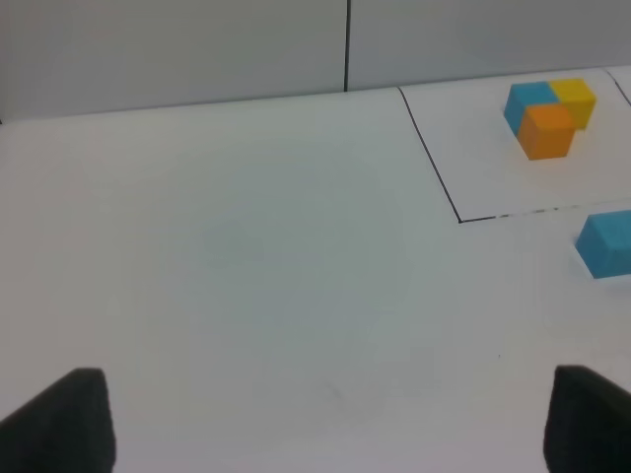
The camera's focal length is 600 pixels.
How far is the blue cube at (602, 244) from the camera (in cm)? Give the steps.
True size: about 5.5 cm
Edge pixels: (602, 213), (602, 278)
Size in the image = 278 - 213 = 65 px
Distance = focal length * true size / size in the image = 600 * 5.5 / 65 = 50.8 cm
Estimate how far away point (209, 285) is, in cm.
51.6
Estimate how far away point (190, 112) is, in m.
0.674
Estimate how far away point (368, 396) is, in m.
0.445
